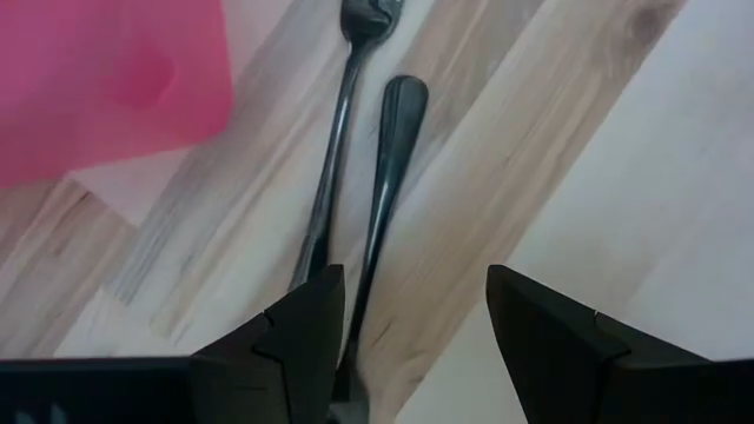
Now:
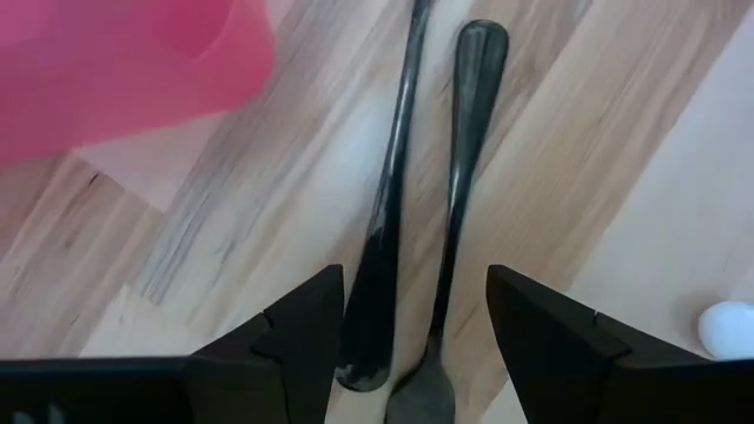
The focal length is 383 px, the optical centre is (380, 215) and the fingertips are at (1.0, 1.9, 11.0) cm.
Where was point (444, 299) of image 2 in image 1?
[360, 314]
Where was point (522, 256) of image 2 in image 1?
[435, 276]
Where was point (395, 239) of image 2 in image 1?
[323, 259]
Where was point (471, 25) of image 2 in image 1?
[396, 79]
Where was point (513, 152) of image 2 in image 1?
[430, 186]
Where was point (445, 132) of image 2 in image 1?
[371, 167]
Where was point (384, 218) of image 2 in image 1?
[315, 240]
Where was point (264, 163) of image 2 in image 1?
[221, 188]
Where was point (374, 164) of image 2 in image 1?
[310, 193]
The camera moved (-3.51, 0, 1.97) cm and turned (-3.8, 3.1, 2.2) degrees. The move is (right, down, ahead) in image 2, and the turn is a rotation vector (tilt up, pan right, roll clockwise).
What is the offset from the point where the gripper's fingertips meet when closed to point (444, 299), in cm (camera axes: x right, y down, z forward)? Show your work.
In image 1: (360, 314)
Lens distortion: small
Without the rotation = (360, 314) rotated by (3.8, -3.1, -2.2) degrees = (343, 289)
Disparity in x = 343 - 444 = -101 px
Pixels from centre = 343 - 380 = -37 px
Depth = (focal length · move right - pixels from centre · move ahead) / disparity = (383 · (-3.51) - (-37) · 1.97) / (-101) = (-1344.33 - (-72.89)) / (-101) = -1271.44 / (-101) = 12.6 cm
Right of the camera = (x - centre x) · depth / focal length = (444 - 380) · 12.6 / 383 = 2.1 cm
Down from the camera = (y - centre y) · depth / focal length = (299 - 215) · 12.6 / 383 = 2.8 cm
Offset = (right, down, depth) - fingertips = (2.1, 2.8, 12.6) - (1.0, 1.9, 11.0) = (1.1, 0.9, 1.6) cm
Between the fingers? maybe
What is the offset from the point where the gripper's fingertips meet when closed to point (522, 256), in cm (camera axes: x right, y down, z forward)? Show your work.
In image 1: (435, 276)
Lens distortion: small
Without the rotation = (435, 276) rotated by (3.8, -3.1, -2.2) degrees = (415, 248)
Disparity in x = 415 - 522 = -107 px
Pixels from centre = 415 - 380 = 35 px
Depth = (focal length · move right - pixels from centre · move ahead) / disparity = (383 · (-3.51) - 35 · 1.97) / (-107) = (-1344.33 - 68.95) / (-107) = -1413.28 / (-107) = 13.2 cm
Right of the camera = (x - centre x) · depth / focal length = (522 - 380) · 13.2 / 383 = 4.9 cm
Down from the camera = (y - centre y) · depth / focal length = (256 - 215) · 13.2 / 383 = 1.4 cm
Offset = (right, down, depth) - fingertips = (4.9, 1.4, 13.2) - (1.0, 1.9, 11.0) = (3.9, -0.5, 2.2) cm
Between the fingers? no
